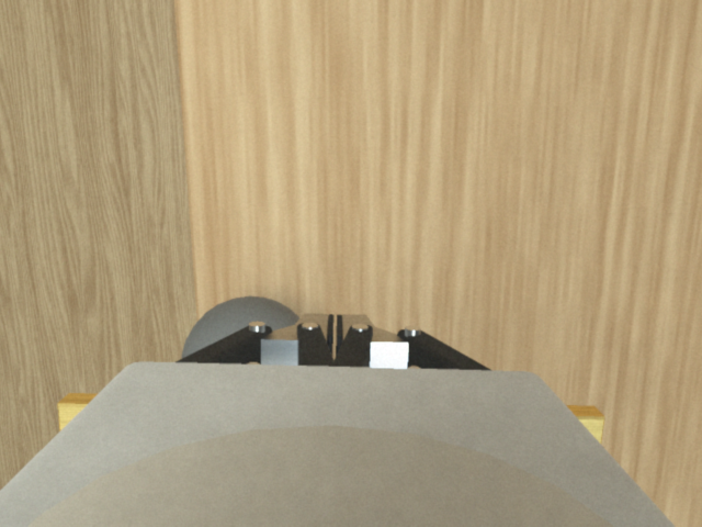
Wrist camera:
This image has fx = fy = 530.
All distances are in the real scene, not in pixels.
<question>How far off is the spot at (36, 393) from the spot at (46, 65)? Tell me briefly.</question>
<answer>I get 57.2cm.</answer>
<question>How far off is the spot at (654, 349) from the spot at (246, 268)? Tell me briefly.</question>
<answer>I get 23.9cm.</answer>
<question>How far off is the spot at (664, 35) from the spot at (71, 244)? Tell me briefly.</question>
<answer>I get 89.5cm.</answer>
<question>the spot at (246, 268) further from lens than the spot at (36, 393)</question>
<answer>No</answer>
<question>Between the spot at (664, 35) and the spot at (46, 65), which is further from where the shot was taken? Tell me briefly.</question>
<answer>The spot at (46, 65) is the farther one.</answer>
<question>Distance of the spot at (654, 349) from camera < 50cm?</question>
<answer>Yes</answer>
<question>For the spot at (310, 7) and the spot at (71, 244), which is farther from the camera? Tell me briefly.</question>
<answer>Looks like the spot at (71, 244).</answer>
